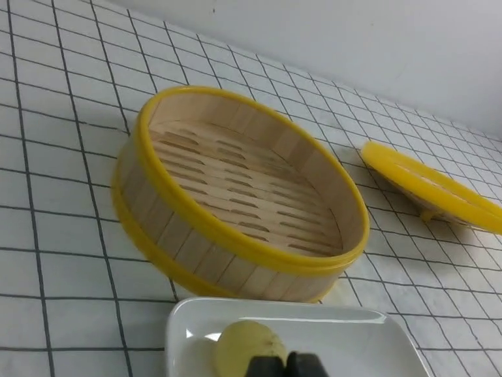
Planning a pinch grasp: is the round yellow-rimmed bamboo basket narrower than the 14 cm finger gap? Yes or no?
no

